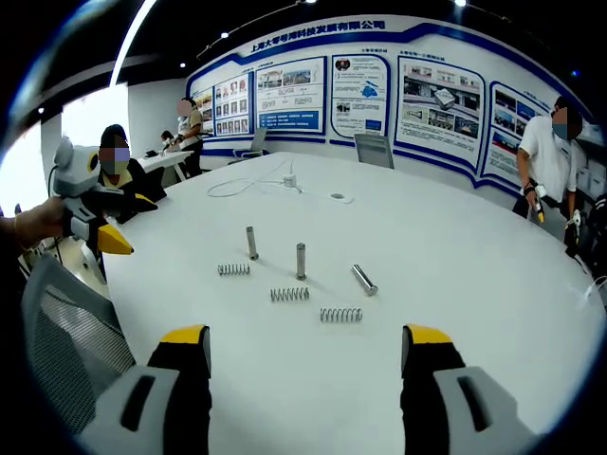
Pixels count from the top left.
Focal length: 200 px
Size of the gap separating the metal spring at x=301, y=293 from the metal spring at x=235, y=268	60 millimeters
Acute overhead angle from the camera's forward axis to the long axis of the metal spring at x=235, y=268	80 deg
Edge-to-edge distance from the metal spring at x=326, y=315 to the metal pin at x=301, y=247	65 millimeters
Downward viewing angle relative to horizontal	30 deg
